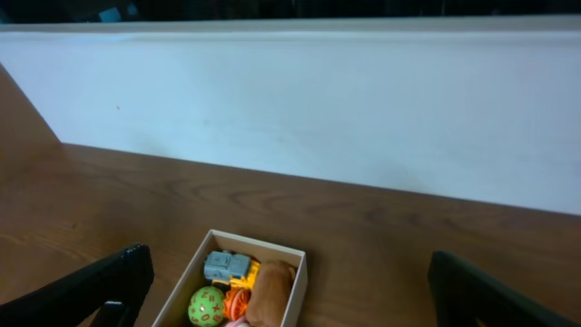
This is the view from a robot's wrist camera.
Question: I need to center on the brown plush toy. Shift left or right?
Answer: left

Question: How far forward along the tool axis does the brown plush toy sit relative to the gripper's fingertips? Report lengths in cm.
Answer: roughly 29.0 centimeters

